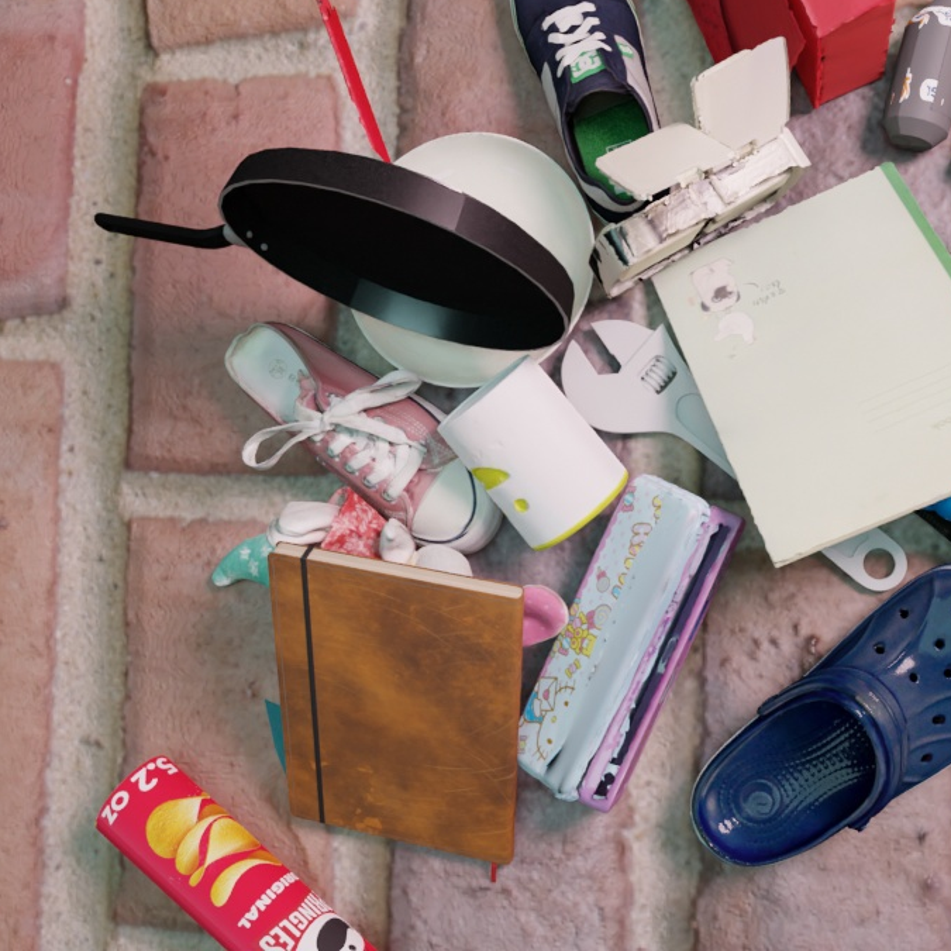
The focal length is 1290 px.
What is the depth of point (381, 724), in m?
0.843
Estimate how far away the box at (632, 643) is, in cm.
84.5
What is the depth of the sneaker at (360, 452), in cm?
90.2
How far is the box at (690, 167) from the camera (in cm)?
80.1
